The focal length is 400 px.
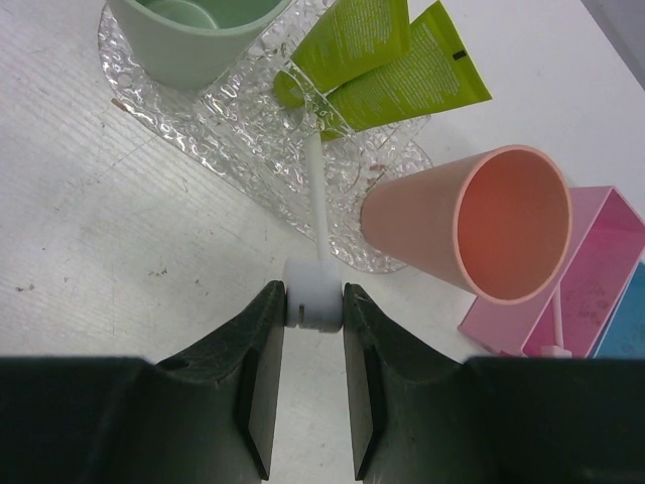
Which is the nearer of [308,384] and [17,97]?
[17,97]

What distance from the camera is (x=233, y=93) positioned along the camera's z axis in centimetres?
27.9

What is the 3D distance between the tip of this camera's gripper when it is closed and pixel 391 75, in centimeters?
11.5

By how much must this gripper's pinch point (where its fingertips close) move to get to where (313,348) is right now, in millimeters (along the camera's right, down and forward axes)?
(-2, 69, 174)

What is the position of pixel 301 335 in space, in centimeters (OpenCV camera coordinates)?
(-1.5, 7.6, 31.8)

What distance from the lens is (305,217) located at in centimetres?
30.9

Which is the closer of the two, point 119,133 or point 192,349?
point 192,349

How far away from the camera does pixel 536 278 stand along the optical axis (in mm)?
232

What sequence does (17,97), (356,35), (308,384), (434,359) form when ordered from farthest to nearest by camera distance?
(308,384) > (17,97) > (356,35) > (434,359)

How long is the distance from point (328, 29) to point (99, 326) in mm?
233

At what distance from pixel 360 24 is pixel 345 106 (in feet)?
0.201

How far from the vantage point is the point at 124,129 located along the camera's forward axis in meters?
0.258

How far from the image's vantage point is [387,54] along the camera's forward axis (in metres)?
0.168

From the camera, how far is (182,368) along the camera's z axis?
0.229ft

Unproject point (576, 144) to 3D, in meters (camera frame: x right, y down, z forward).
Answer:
(0.268, -0.100, 0.411)

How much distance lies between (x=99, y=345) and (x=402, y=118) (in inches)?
9.55

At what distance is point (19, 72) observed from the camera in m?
0.235

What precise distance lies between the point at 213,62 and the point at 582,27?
0.399 meters

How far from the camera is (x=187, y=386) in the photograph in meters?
0.042

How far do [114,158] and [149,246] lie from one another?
6.2 centimetres

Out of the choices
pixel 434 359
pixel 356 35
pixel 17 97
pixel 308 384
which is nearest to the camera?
pixel 434 359

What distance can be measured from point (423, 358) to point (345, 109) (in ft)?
0.621

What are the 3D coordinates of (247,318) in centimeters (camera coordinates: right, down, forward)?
(-1.9, 2.0, 10.3)

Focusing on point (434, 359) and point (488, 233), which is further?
point (488, 233)

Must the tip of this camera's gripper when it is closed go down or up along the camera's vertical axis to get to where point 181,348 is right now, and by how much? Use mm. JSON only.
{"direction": "down", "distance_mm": 59}

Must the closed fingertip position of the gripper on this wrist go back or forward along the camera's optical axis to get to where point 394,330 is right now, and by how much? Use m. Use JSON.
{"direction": "back", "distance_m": 0.054}

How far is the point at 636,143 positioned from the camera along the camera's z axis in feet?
1.461
